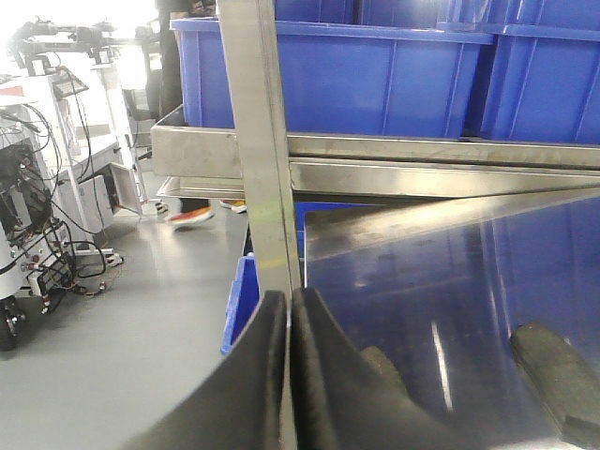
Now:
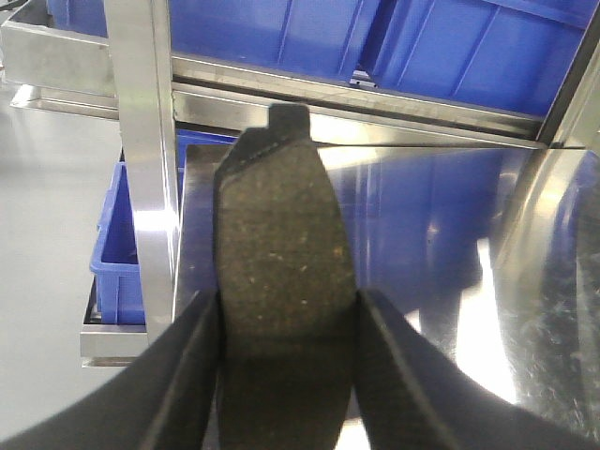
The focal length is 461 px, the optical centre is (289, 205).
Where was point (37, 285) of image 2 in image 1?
[171, 392]
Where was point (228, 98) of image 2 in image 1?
[339, 164]
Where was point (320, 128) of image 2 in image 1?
[433, 182]
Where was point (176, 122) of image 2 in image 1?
[294, 191]
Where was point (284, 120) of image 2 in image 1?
moved
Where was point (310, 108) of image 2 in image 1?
[421, 165]
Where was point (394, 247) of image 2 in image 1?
[537, 279]
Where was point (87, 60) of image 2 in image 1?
[217, 148]
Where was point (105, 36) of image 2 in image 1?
[231, 127]
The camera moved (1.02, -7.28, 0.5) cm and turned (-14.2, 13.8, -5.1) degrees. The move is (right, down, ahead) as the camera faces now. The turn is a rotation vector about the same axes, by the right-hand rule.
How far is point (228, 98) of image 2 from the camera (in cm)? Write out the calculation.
Match in image 1: (339, 164)
Lens distortion: small
Corrected for the turn = (339, 164) rotated by (14.2, -13.8, 5.1) degrees = (236, 43)
Shift in y = 43 - 98 = -55 px
Pixels from centre = 43 - 205 = -162 px
Depth = (focal length × move down - pixels from centre × move ahead) / shift = (461 × (-7.28) - (-162) × 0.5) / (-55) = (-3356.08 - (-81)) / (-55) = -3275.08 / (-55) = 59.5 cm
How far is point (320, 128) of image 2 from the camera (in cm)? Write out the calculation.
Match in image 1: (433, 182)
Lens distortion: small
Corrected for the turn = (433, 182) rotated by (14.2, -13.8, 5.1) degrees = (327, 75)
Shift in y = 75 - 128 = -53 px
Pixels from centre = 75 - 205 = -130 px
Depth = (focal length × move down - pixels from centre × move ahead) / shift = (461 × (-7.28) - (-130) × 0.5) / (-53) = (-3356.08 - (-65)) / (-53) = -3291.08 / (-53) = 62.1 cm
